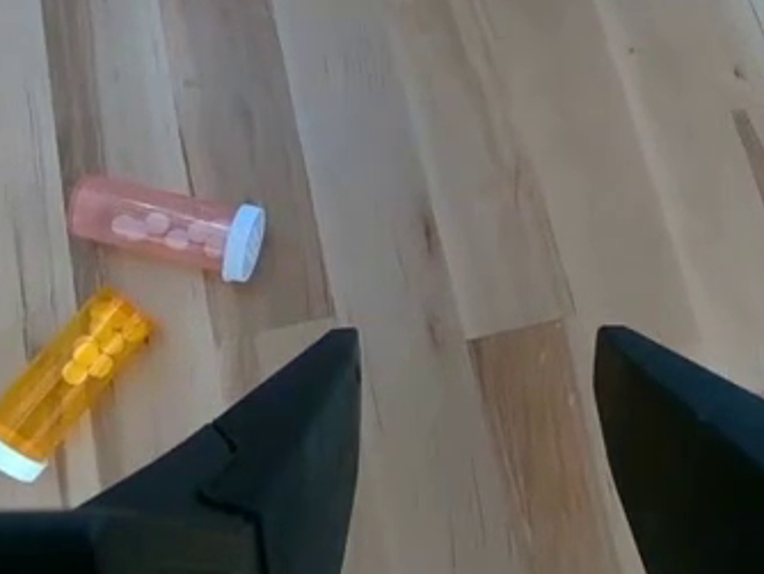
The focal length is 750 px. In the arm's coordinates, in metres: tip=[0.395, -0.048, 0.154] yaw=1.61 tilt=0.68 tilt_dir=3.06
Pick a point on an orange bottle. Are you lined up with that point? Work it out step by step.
Orange bottle: pixel (17, 435)
Spot straight below the gripper: (407, 424)
Error right in the image ≈ -0.121 m
Error up in the image ≈ -0.006 m
Image right, in the arm's axes = (cos(yaw), sin(yaw)) = (cos(1.61), sin(1.61)) = (-0.039, 0.999)
Image up, in the arm's axes = (-sin(yaw), cos(yaw)) = (-0.999, -0.039)
Move = error right × image right + error up × image up = -0.121 × (-0.039, 0.999) + (-0.006) × (-0.999, -0.039) = (0.011, -0.121) m
New position = tip + move = (0.395, -0.048) + (0.011, -0.121) = (0.406, -0.169) m
Length of the move = √(0.011² + (-0.121)²) = 0.121 m
Lined up (within 0.02 m)? 0.121 ≥ 0.02, so no
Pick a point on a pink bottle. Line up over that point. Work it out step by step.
Pink bottle: pixel (184, 229)
Spot straight below the gripper: (407, 424)
Error right in the image ≈ -0.080 m
Error up in the image ≈ 0.064 m
Image right, in the arm's axes = (cos(yaw), sin(yaw)) = (cos(1.61), sin(1.61)) = (-0.039, 0.999)
Image up, in the arm's axes = (-sin(yaw), cos(yaw)) = (-0.999, -0.039)
Move = error right × image right + error up × image up = -0.080 × (-0.039, 0.999) + 0.064 × (-0.999, -0.039) = (-0.061, -0.082) m
New position = tip + move = (0.395, -0.048) + (-0.061, -0.082) = (0.334, -0.130) m
Length of the move = √((-0.061)² + (-0.082)²) = 0.102 m
Already lined up (within 0.02 m)? 0.102 ≥ 0.02, so no
